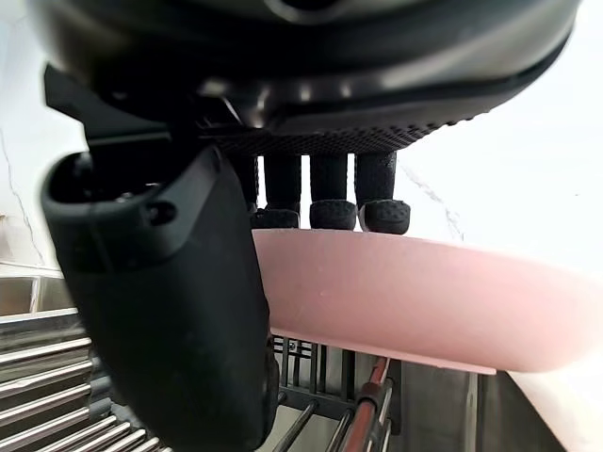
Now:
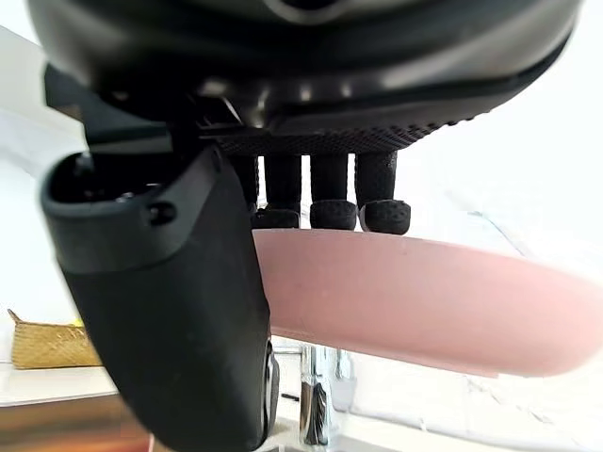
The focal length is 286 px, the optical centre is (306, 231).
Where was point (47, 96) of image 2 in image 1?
on the gripper
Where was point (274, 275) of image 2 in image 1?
moved
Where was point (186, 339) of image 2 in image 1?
on the gripper
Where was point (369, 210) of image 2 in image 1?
on the gripper
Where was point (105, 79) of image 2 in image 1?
on the gripper
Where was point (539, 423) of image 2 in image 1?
hidden
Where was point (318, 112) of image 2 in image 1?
on the gripper
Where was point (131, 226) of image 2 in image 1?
on the gripper
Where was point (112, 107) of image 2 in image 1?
on the gripper
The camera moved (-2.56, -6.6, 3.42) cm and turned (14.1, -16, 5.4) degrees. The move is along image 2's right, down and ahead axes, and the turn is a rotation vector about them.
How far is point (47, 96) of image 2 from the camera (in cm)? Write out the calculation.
In image 1: it moves with the camera, so can't triangulate
Estimated depth ≈ 5.0 cm
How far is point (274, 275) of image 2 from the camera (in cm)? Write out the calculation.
In image 1: it moved, so can't triangulate
Estimated depth ≈ 8.7 cm
